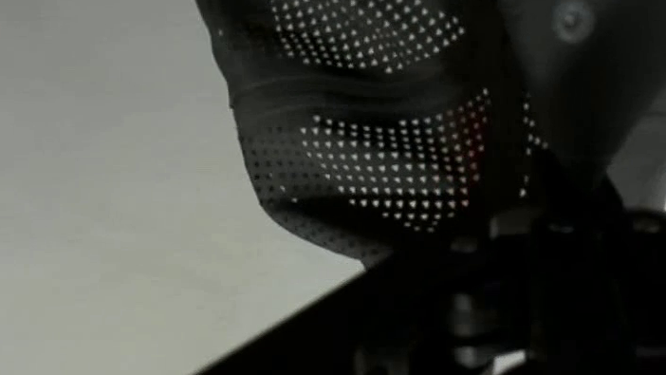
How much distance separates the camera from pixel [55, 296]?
731 mm.
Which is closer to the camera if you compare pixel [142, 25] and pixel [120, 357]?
Pixel [120, 357].
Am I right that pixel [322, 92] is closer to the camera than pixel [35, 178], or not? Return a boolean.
True
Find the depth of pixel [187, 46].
874 mm.
